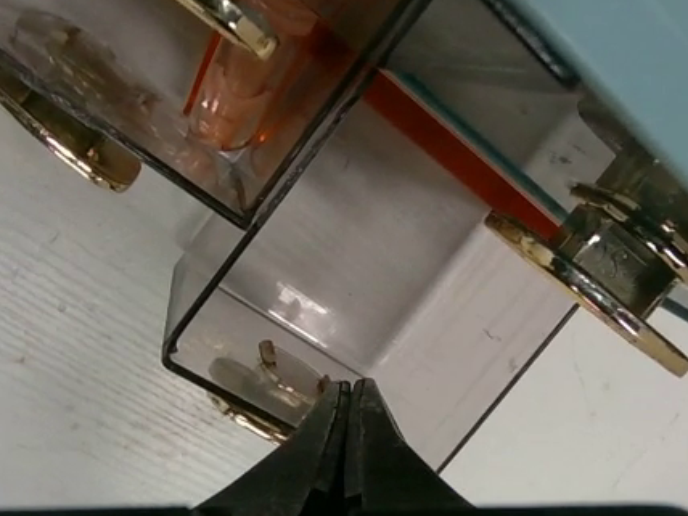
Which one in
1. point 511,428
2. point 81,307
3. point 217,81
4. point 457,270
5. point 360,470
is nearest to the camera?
point 360,470

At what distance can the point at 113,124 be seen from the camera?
0.465 feet

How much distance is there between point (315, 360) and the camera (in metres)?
0.218

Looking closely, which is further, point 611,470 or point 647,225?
point 611,470

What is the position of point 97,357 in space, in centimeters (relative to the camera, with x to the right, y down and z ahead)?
(-7.8, 3.2, 20.2)

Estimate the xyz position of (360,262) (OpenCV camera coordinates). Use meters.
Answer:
(0.006, 0.002, 0.211)

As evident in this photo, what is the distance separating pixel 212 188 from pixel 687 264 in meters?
0.115

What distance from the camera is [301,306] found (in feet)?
0.695

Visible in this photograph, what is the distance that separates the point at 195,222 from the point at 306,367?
0.059m

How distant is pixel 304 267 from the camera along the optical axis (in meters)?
0.208

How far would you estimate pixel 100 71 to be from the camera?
158 mm

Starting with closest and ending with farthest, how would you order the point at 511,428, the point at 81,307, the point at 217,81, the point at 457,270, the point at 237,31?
the point at 237,31 → the point at 217,81 → the point at 81,307 → the point at 457,270 → the point at 511,428

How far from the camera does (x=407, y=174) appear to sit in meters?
0.206

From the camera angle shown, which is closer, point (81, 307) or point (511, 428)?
point (81, 307)

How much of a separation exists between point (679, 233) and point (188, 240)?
0.476 feet

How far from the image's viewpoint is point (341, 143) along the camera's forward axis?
19.9cm

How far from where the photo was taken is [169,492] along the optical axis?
221 mm

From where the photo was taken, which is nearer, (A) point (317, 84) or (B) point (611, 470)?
(A) point (317, 84)

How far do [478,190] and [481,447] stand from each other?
0.104 metres

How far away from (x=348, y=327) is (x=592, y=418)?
0.114 m

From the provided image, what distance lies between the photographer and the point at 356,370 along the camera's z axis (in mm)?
223

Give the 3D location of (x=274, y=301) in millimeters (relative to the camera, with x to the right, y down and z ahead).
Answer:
(-23, 14, 209)

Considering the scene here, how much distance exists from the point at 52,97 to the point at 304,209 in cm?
8.5
